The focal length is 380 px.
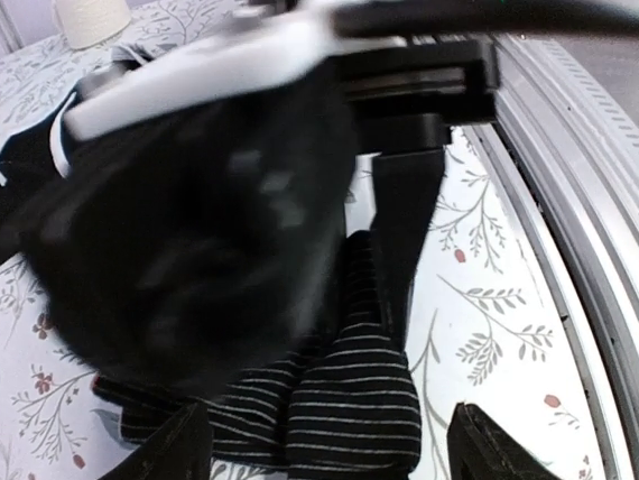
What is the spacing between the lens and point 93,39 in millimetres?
404

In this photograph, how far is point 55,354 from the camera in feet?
0.559

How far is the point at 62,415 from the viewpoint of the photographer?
151mm

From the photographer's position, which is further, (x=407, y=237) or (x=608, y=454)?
(x=608, y=454)

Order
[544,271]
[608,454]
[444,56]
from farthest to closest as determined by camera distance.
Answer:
[544,271] → [608,454] → [444,56]

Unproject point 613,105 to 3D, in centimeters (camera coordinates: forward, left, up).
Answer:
(25.9, -26.5, 12.0)

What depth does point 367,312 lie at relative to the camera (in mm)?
139

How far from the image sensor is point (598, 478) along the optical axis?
11.5 cm

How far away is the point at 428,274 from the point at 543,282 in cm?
7.8

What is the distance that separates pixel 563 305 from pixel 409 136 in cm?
16.8

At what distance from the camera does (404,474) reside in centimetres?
10.9

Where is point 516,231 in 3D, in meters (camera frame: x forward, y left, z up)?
(0.200, -0.113, 0.004)

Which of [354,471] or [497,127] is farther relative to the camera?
[497,127]

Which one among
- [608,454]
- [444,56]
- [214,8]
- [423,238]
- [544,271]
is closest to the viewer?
[444,56]

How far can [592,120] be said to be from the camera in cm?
24.7

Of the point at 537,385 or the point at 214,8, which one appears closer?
the point at 537,385

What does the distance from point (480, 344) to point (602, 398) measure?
0.083 metres

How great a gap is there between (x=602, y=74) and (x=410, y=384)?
0.376 meters

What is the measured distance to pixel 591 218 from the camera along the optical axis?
0.647 feet

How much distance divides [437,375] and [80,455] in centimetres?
17.4

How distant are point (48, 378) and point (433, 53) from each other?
22.7 cm

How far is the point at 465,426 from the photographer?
0.082 m

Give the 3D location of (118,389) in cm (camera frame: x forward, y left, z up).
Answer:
(13.5, 8.3, -6.2)
